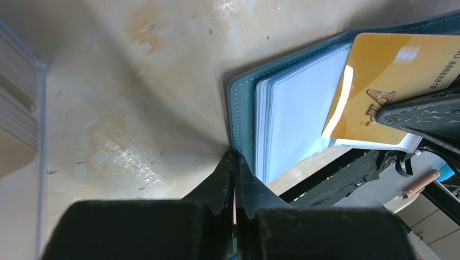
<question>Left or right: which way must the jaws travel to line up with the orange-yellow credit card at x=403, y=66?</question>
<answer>right</answer>
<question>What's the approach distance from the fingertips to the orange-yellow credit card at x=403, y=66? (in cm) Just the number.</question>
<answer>2.4</answer>
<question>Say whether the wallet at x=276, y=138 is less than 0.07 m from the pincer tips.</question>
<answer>yes</answer>
